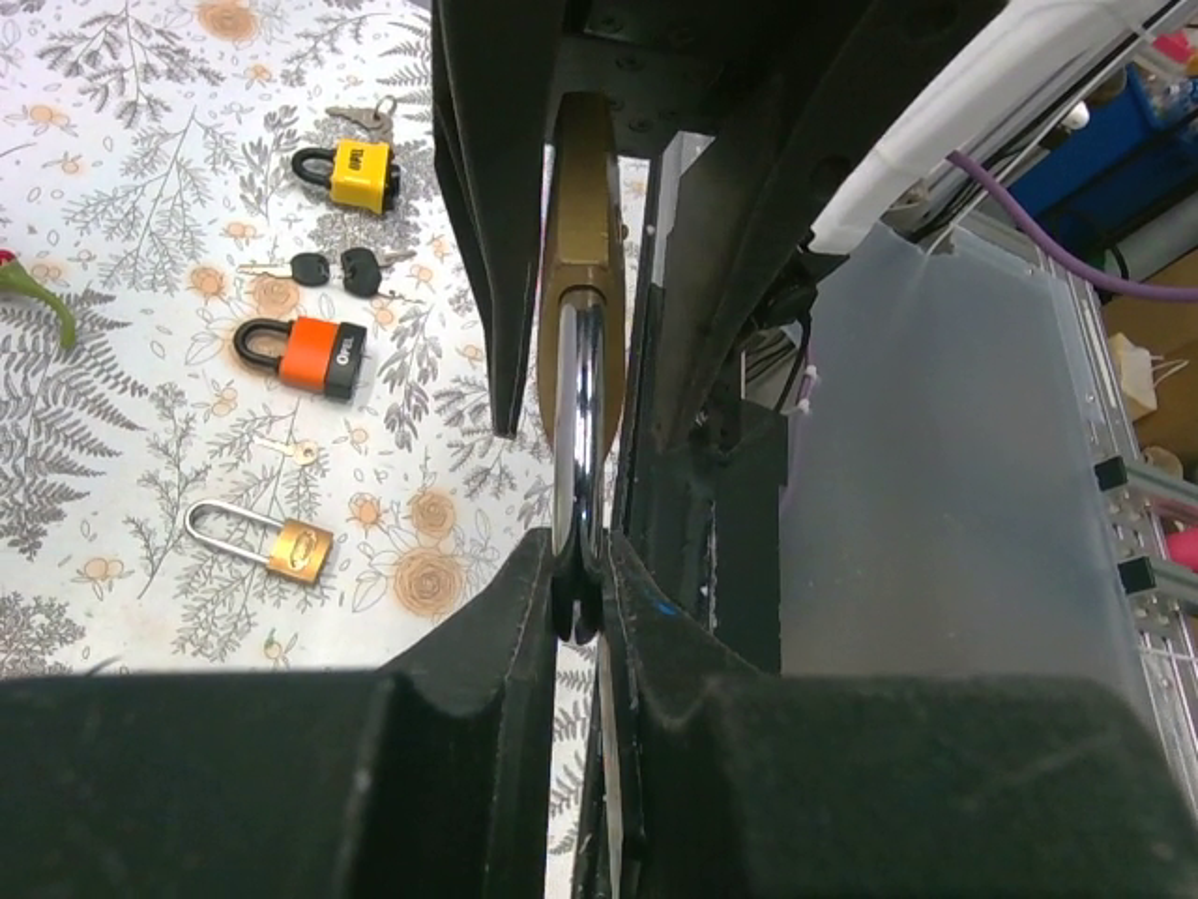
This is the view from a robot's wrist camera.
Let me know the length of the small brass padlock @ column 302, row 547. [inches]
approximately 3.0 inches
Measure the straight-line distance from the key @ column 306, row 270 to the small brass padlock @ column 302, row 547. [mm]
approximately 186 millimeters
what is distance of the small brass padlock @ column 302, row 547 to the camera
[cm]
approximately 39.0 centimeters
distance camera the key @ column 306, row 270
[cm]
approximately 46.7 centimeters
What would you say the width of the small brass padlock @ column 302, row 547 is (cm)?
approximately 2.5 centimeters
